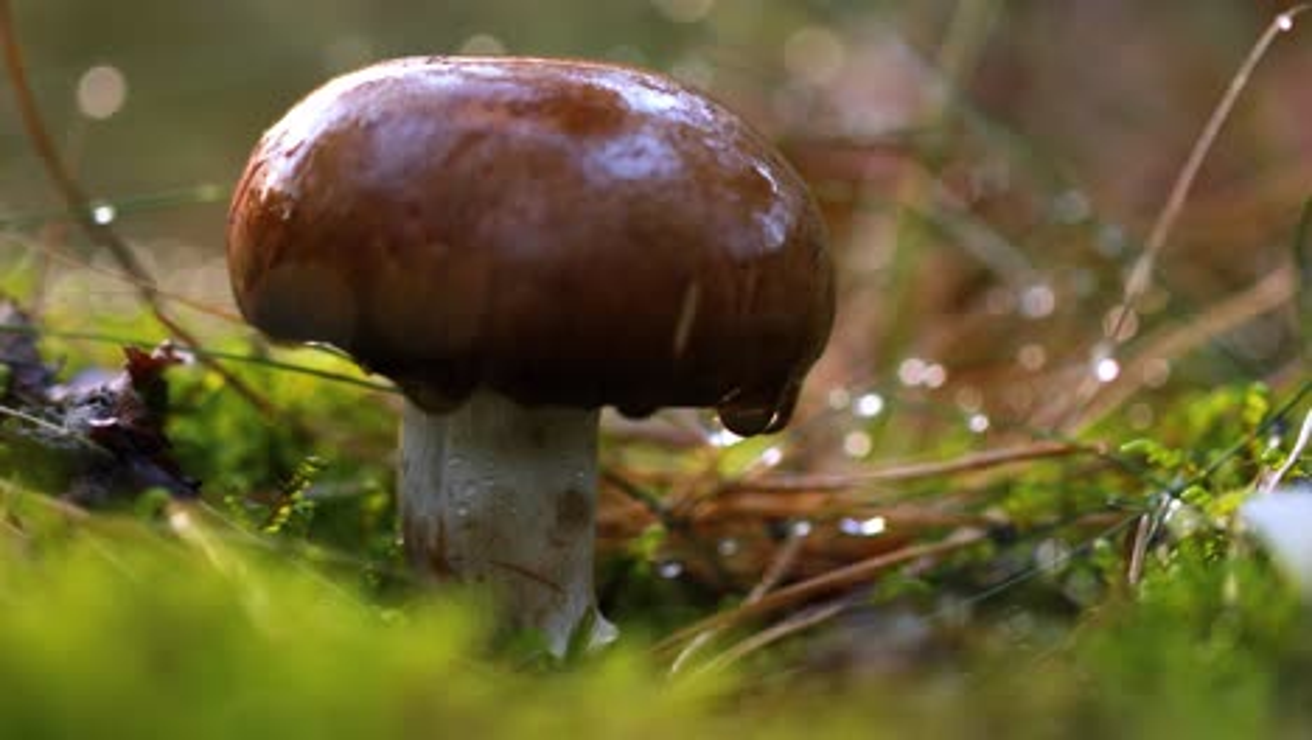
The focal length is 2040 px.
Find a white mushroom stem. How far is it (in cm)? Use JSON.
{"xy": [508, 508], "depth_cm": 20.2}
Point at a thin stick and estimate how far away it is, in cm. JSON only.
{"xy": [912, 469], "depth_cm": 24.9}
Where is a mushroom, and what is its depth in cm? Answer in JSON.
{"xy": [531, 287], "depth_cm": 17.6}
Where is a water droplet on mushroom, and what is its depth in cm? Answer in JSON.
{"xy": [758, 413], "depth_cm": 20.3}
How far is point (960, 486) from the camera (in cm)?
25.6
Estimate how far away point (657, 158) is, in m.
0.18
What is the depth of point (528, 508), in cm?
20.3
